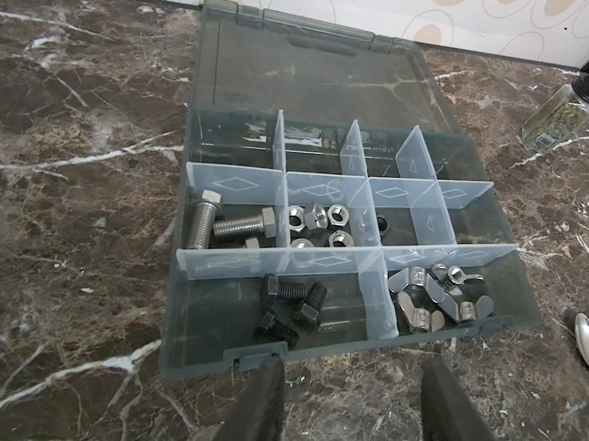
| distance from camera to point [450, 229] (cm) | 27.6 |
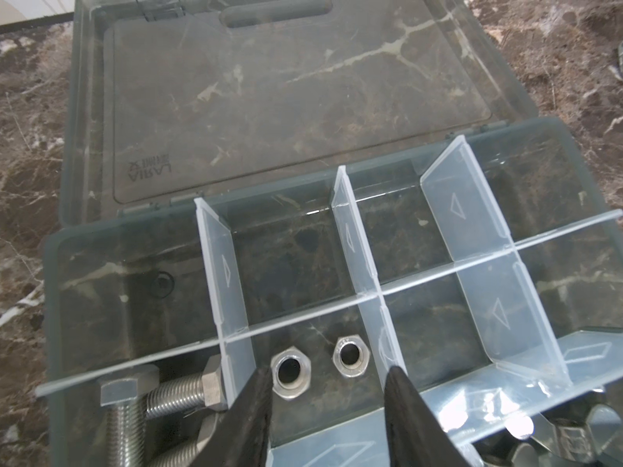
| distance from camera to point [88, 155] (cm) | 19.8 |
